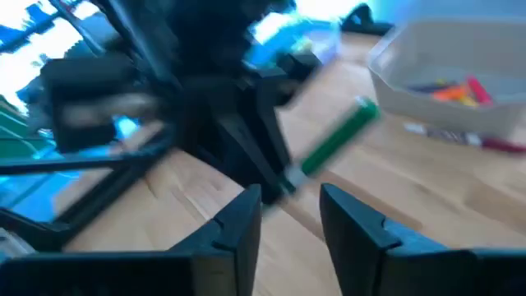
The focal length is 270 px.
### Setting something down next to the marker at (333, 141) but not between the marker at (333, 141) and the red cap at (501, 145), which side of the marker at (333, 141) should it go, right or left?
left

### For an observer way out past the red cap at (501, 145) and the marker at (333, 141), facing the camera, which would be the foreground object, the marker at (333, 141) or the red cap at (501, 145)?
the red cap

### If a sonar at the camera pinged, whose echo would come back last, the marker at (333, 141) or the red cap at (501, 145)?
the red cap

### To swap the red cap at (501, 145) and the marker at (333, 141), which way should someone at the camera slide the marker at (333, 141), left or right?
right

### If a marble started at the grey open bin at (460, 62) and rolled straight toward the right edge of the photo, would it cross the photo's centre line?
no

